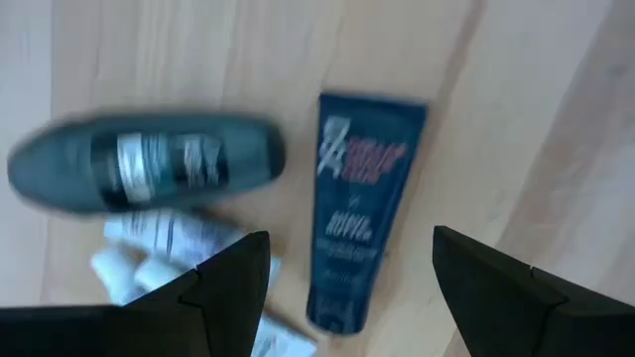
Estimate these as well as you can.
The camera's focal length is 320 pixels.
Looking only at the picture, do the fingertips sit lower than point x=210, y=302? No.
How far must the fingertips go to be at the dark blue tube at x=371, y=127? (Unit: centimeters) The dark blue tube at x=371, y=127 is 4.9 cm away.
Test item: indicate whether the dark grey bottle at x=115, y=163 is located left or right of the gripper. For the dark grey bottle at x=115, y=163, it's left.
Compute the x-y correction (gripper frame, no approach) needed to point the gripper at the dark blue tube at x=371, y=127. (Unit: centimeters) It's 1.1 cm right and 3.1 cm up in the gripper's frame.
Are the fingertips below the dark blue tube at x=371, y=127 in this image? Yes.
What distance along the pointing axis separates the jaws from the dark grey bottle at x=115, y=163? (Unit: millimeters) 29 mm more.
